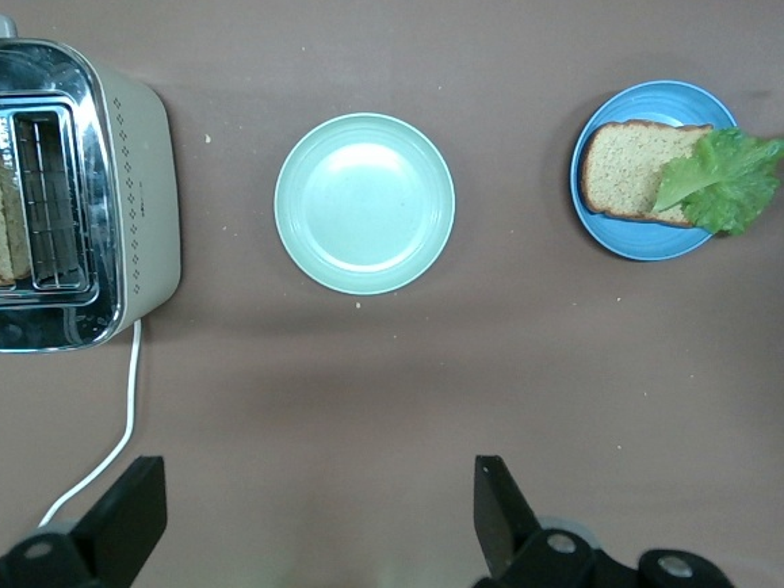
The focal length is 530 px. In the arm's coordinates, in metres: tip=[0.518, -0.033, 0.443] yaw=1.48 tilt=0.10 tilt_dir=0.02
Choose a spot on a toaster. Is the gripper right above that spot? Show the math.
Toaster: pixel (81, 133)
Going straight down, the gripper lands at: (342, 252)
Gap right in the picture: about -0.196 m
Gap up in the picture: about 0.125 m
Picture right, in the arm's axes = (cos(yaw), sin(yaw)) = (cos(1.48), sin(1.48)) = (0.091, 0.996)
Picture up, in the arm's axes = (-sin(yaw), cos(yaw)) = (-0.996, 0.091)
Move = gap right * picture right + gap up * picture up = -0.196 * (0.091, 0.996) + 0.125 * (-0.996, 0.091) = (-0.142, -0.184) m
Goal = tip + move = (0.518, -0.033) + (-0.142, -0.184) = (0.376, -0.217) m
Distance to move = sqrt((-0.142)^2 + (-0.184)^2) = 0.232 m
Lined up (within 0.02 m)? 0.232 >= 0.02, so no
